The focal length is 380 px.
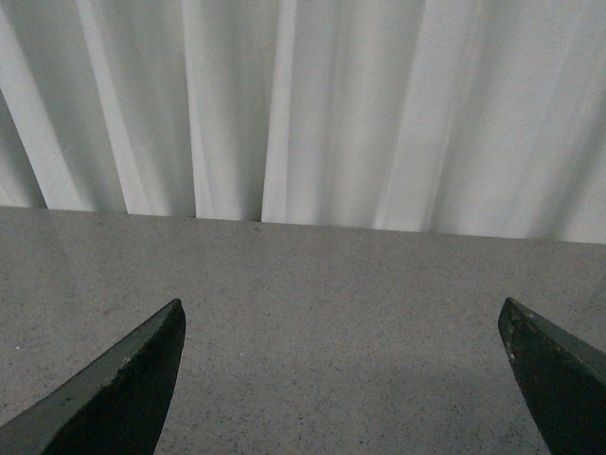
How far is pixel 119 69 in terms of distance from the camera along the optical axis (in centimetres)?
55.0

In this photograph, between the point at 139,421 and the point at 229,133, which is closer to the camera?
the point at 139,421

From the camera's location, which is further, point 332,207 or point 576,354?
point 332,207

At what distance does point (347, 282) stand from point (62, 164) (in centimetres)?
53.3

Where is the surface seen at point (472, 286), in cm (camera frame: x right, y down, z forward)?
(24.9, 7.9, 55.3)

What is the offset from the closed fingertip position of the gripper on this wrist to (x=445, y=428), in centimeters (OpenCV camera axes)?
(13.1, 17.0, 26.4)

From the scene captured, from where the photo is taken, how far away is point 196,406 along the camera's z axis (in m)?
0.379

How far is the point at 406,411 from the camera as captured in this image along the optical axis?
380 mm

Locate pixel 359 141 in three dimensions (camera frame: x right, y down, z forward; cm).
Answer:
(9.3, -14.9, 61.8)

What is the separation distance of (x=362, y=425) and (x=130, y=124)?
0.540 metres

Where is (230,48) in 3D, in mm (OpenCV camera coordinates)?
(-105, -268, 548)

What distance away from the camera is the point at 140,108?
1.958ft

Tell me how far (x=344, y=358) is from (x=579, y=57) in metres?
0.506

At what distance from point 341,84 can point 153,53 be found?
28.8cm

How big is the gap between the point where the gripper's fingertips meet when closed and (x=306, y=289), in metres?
0.441

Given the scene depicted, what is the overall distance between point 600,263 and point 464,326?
0.319m

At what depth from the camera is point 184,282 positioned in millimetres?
543

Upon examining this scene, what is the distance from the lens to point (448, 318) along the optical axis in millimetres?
495

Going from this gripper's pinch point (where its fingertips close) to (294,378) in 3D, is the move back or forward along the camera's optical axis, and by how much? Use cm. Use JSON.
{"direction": "forward", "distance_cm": 30.9}

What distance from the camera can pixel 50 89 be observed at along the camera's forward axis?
0.593 m

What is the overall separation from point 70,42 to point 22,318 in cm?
40.5

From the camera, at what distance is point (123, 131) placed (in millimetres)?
598

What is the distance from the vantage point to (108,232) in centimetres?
65.6

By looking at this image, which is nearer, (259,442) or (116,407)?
(116,407)

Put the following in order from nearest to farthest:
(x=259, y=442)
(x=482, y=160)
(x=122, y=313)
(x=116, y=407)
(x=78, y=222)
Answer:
(x=116, y=407) → (x=259, y=442) → (x=122, y=313) → (x=482, y=160) → (x=78, y=222)

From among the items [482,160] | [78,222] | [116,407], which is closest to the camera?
[116,407]

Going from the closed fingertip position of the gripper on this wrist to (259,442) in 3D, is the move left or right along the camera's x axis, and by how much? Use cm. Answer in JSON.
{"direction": "left", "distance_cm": 4.9}
